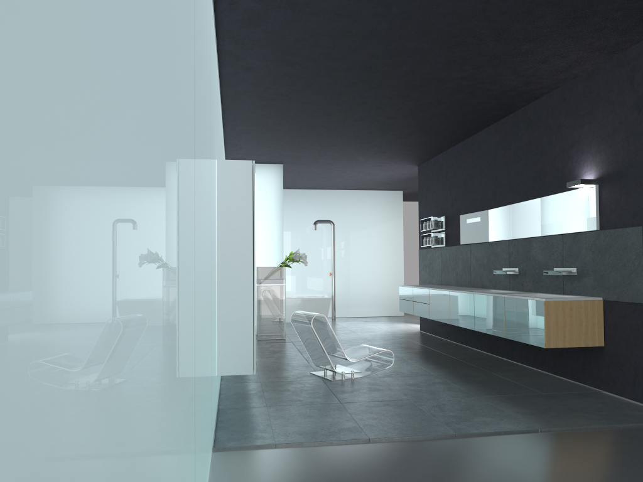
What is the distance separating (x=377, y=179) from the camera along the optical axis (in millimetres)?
14738

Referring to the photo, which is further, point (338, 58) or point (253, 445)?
point (338, 58)

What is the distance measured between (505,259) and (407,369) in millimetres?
2387

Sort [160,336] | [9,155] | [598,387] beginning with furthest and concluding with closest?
[598,387], [160,336], [9,155]

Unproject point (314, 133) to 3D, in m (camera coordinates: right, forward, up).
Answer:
(-0.12, 9.63, 2.07)

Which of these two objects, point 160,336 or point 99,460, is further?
point 160,336

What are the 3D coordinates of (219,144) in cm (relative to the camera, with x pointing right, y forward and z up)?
(-130, 712, 139)

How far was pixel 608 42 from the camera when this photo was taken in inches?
230

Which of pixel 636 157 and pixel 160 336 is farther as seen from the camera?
pixel 636 157

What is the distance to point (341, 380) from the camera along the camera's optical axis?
23.5 feet

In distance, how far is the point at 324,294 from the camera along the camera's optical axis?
15295 millimetres

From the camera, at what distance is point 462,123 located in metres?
9.04

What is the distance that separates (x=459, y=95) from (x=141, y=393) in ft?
23.9

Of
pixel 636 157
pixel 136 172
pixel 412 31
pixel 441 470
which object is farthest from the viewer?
pixel 636 157

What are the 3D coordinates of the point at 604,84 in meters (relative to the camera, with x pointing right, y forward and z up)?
(3.24, 6.38, 1.94)

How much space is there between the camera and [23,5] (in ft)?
1.54

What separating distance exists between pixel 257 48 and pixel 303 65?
70cm

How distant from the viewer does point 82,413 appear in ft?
2.13

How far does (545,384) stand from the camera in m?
6.84

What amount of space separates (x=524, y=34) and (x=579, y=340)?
3.41m

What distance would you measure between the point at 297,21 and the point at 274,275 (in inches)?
267

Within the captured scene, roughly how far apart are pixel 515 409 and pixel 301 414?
2.18 m

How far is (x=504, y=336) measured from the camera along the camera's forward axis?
721 centimetres
